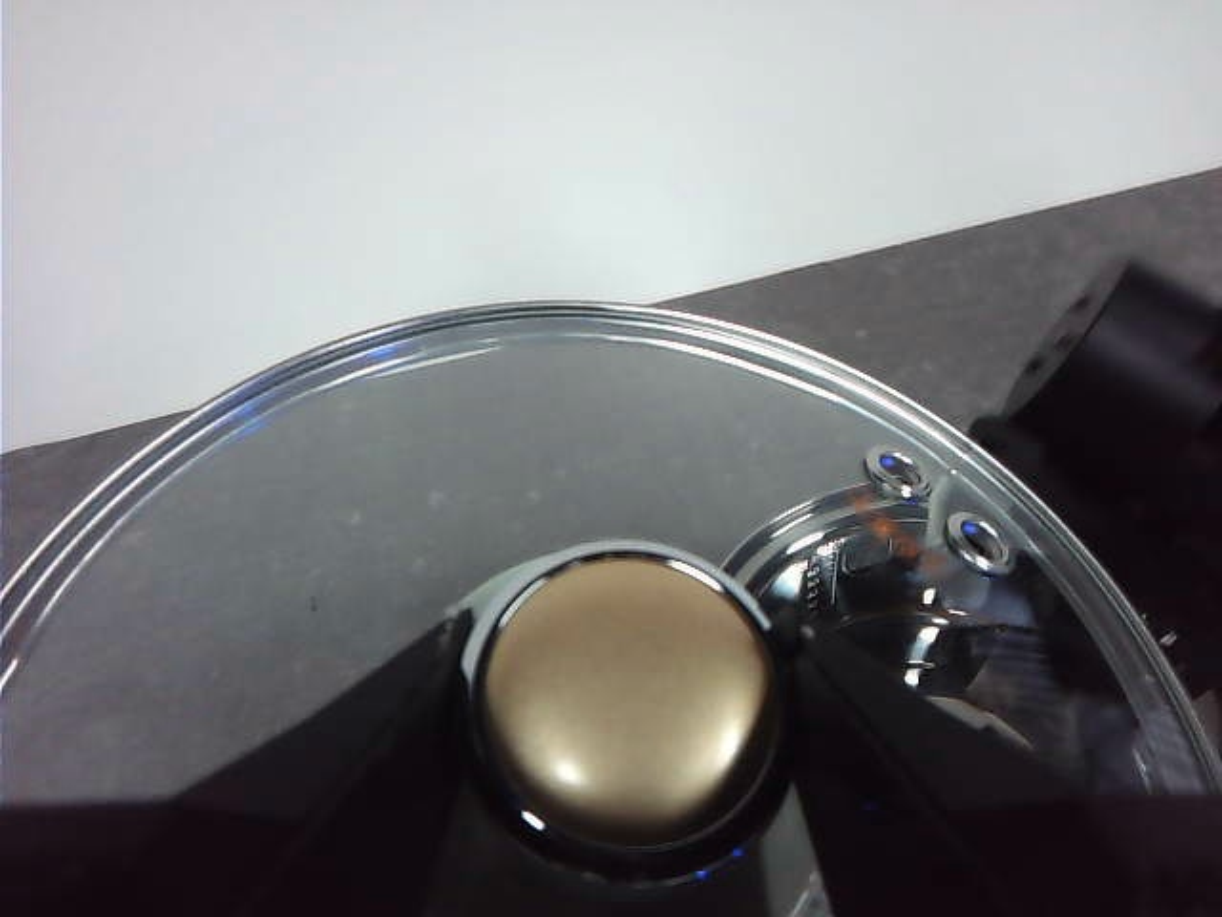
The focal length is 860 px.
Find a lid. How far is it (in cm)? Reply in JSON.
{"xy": [573, 572], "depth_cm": 11.5}
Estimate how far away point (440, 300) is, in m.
0.81
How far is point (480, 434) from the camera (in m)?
0.19
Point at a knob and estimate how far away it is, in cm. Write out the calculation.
Position in the image: (623, 707)
Endpoints: (625, 541), (625, 879)
Size in the image = 879 - 541 = 338 px
True size: about 4.2 cm
Depth = focal length * true size / size in the image = 860 * 4.2 / 338 = 10.7 cm
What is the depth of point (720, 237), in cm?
82.7
